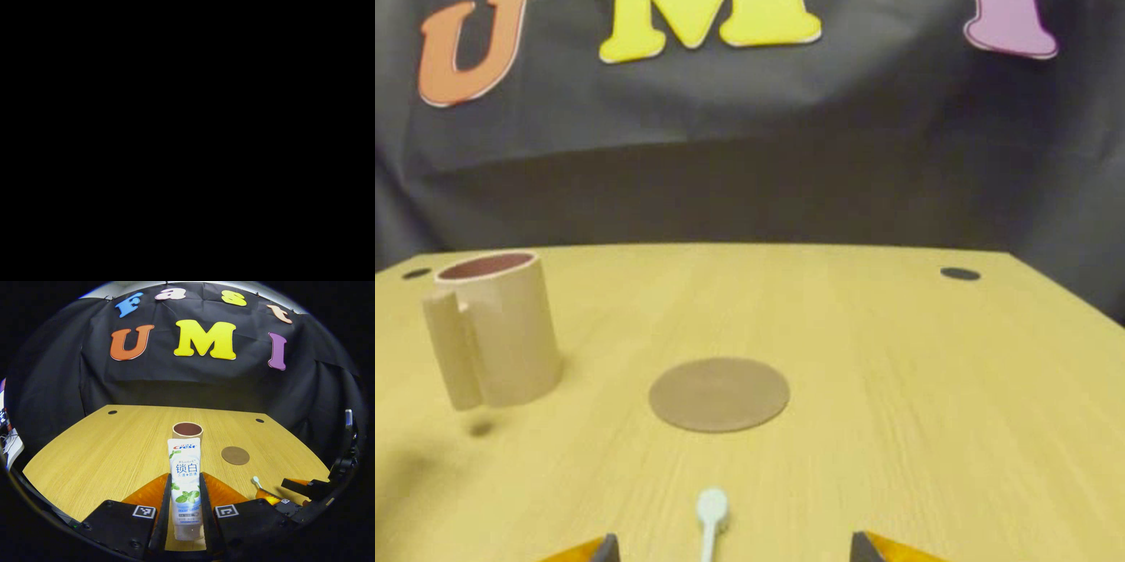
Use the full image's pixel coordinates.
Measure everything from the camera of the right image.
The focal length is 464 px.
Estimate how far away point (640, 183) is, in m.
0.673
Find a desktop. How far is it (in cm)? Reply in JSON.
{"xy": [963, 410], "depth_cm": 26.0}
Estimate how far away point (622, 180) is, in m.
0.674
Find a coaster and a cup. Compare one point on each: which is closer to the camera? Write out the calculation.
Coaster: pixel (720, 393), depth ≈ 29.0 cm
Cup: pixel (498, 327), depth ≈ 25.9 cm
Compare the depths: 25.9 < 29.0
Closer: cup
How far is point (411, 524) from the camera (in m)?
0.173
